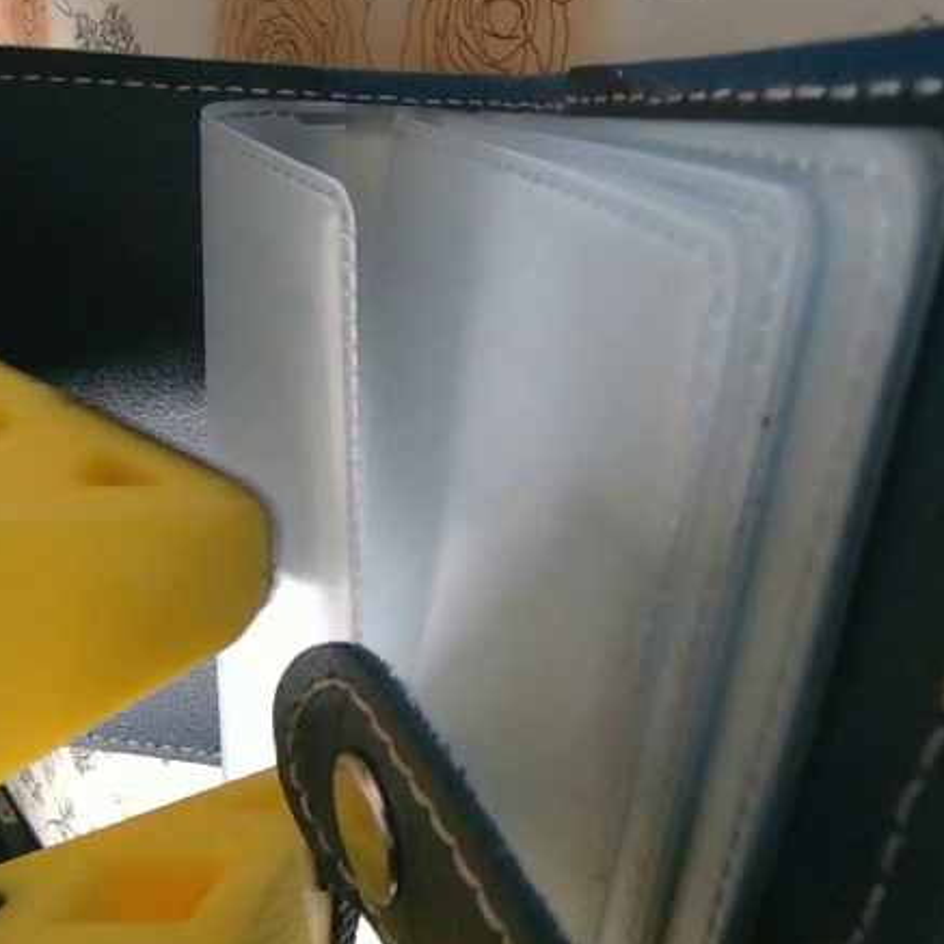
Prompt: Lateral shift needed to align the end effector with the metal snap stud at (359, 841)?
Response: 1.3cm to the left.

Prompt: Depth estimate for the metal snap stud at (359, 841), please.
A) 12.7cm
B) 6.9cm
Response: B

